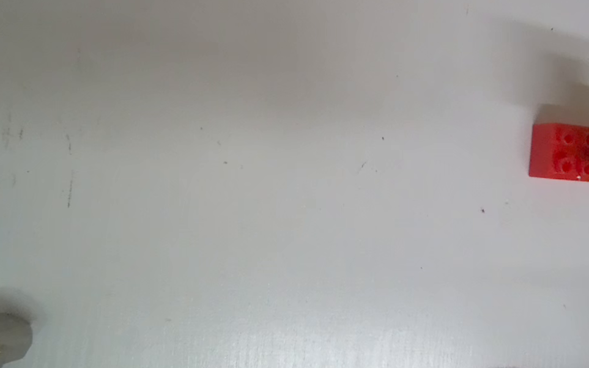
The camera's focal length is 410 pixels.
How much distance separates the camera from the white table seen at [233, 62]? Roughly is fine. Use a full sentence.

The distance from the camera to the white table seen at [233, 62] is 22 cm.

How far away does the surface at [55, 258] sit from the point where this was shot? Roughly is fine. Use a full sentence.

Relative to the camera, the surface at [55, 258] sits at a depth of 21 cm.

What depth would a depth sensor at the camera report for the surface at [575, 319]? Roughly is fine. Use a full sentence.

Measured from the camera, the surface at [575, 319] is 25 cm away.

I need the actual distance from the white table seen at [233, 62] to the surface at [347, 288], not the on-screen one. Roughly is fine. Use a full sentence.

Between the white table seen at [233, 62] and the surface at [347, 288], the distance is 13 cm.

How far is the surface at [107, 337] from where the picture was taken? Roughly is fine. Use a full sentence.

In camera coordinates, the surface at [107, 337] has a depth of 22 cm.

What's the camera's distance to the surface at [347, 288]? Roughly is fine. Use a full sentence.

The surface at [347, 288] has a depth from the camera of 23 cm.

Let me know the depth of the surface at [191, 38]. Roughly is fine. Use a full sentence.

The surface at [191, 38] sits 21 cm from the camera.

